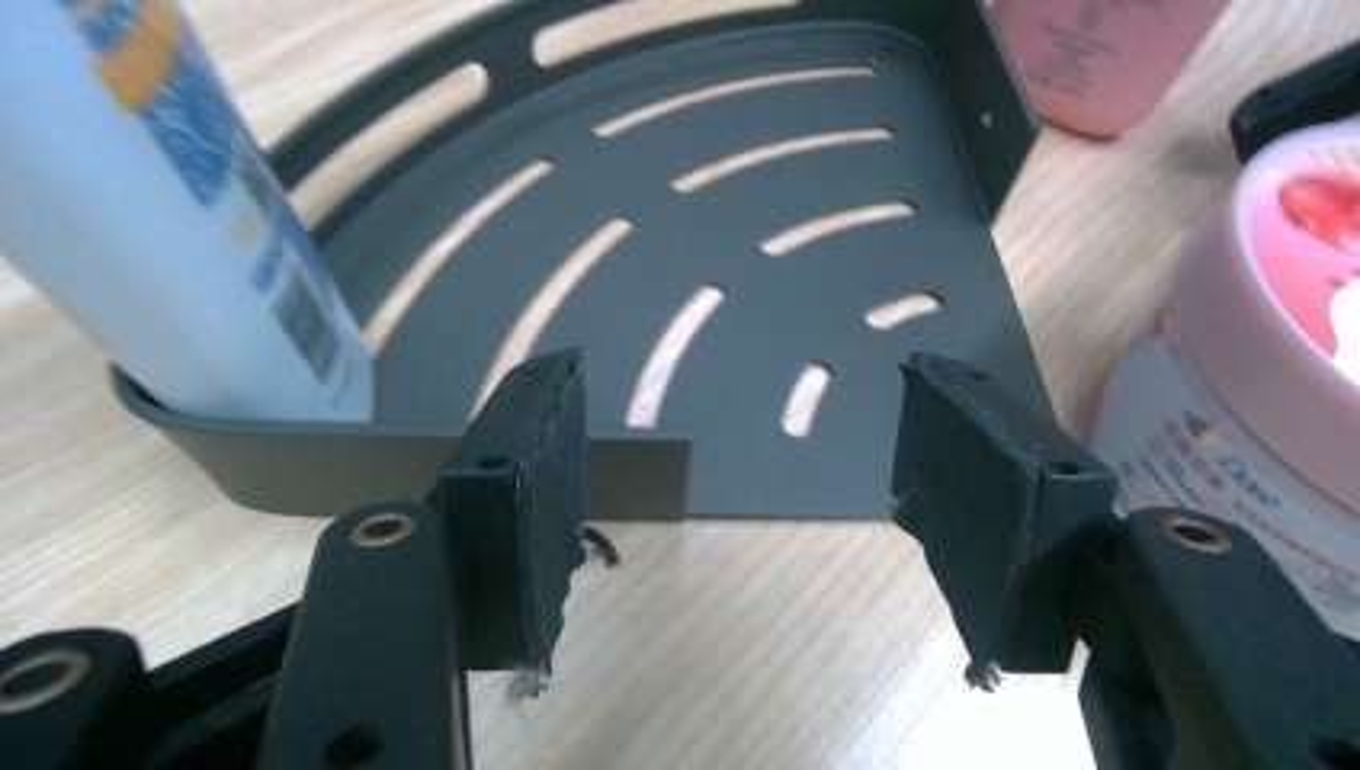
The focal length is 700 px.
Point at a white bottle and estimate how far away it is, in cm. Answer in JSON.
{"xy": [152, 232], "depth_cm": 10.6}
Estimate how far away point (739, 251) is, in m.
0.218
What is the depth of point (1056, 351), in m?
0.201
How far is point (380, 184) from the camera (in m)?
0.223
